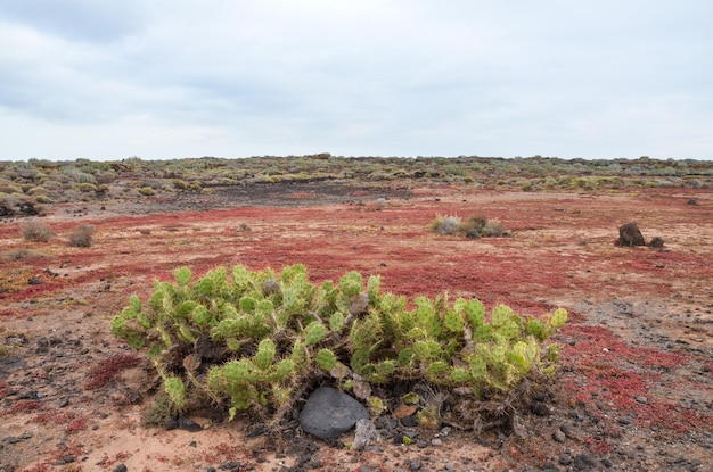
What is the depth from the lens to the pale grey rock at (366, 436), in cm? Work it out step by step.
Edges: (363, 418), (363, 449)
Physical size across the line of sight ≈ 30.7 cm
Apparent size = 449 - 418 = 31 px
Focal length ≈ 510 px
Distance = focal length × physical size / apparent size = 510 × 30.7 / 31 = 505.1 cm
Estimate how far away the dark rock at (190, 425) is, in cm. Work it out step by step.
Edges: (177, 421), (202, 428)
Physical size across the line of sight ≈ 27.3 cm
Apparent size = √((202 - 177)² + (428 - 421)²) = 26 px
Distance = focal length × physical size / apparent size = 510 × 27.3 / 26 = 535.5 cm
